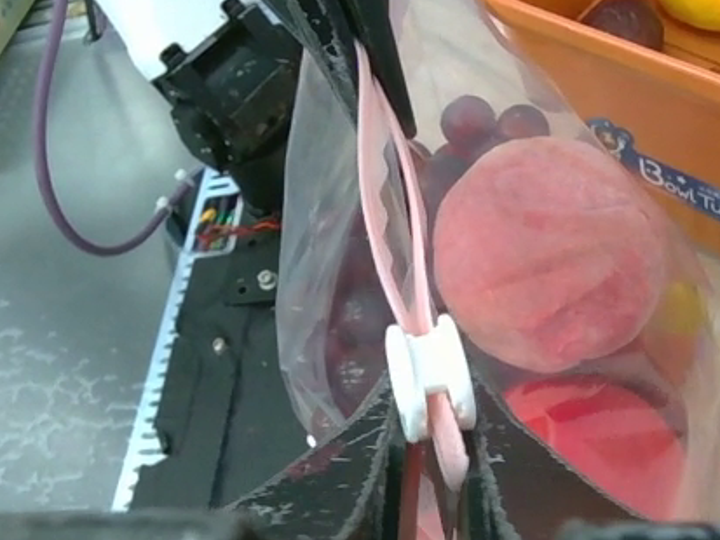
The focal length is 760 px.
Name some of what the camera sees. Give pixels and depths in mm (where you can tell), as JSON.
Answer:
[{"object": "pink peach-like fruit", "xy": [546, 255]}, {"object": "white slider", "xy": [427, 377], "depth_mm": 117}]

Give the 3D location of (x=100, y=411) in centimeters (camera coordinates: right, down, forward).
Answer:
(-16.8, 9.3, 51.9)

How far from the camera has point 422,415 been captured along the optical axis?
11.3 cm

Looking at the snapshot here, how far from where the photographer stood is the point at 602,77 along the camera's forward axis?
1.128 ft

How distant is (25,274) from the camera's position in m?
0.624

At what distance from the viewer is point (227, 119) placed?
17.83 inches

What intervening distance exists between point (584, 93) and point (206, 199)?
33.4 centimetres

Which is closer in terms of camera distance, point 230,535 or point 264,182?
point 230,535

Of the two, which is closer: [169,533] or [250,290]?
[169,533]

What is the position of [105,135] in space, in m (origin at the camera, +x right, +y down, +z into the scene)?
(-0.223, -0.120, 0.701)

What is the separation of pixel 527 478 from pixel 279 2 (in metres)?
0.127

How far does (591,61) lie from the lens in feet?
1.114

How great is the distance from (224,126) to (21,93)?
42.4 cm

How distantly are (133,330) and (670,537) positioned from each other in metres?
0.548

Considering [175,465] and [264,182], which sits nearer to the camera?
[175,465]

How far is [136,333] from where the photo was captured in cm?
54.9

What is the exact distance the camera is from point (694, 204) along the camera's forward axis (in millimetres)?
373

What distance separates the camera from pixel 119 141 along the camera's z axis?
0.688 metres
